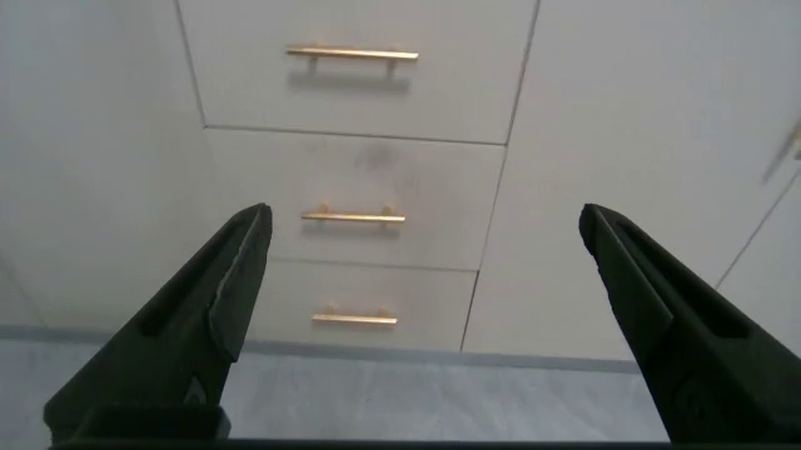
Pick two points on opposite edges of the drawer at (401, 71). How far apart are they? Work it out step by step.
Physical size ≈ 38.1 cm
Endpoints: (195, 71), (520, 71)
Size in pixels = 520 - 195 = 325 px
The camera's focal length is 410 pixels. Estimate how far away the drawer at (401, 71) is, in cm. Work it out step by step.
Distance = focal length · physical size / size in pixels = 410 · 38.1 / 325 = 48.1 cm
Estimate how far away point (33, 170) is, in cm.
57.9
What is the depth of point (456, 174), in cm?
55.0
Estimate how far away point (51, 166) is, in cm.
57.3
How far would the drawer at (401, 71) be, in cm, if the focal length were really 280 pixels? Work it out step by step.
Distance = focal length · physical size / size in pixels = 280 · 38.1 / 325 = 32.8 cm
